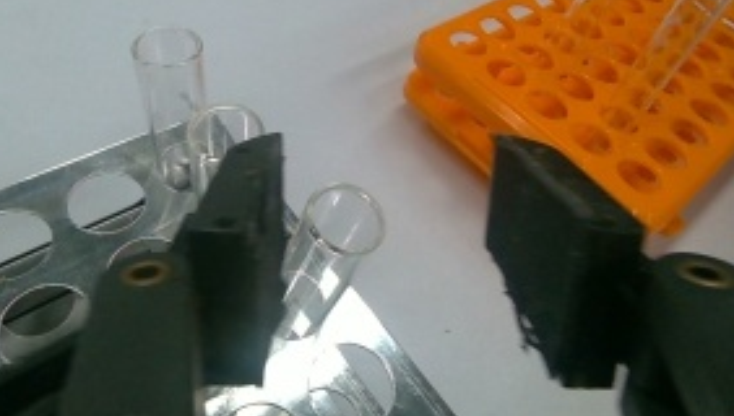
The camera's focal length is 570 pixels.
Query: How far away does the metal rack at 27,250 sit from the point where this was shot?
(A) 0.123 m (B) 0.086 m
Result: A
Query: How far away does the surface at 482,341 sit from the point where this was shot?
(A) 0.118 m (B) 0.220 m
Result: B
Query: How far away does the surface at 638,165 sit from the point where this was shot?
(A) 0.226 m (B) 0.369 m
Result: A
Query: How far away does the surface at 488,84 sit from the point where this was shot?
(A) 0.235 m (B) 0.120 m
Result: A
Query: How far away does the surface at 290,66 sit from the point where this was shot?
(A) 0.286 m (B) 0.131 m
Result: A
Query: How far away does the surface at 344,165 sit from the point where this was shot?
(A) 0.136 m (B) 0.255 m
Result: B
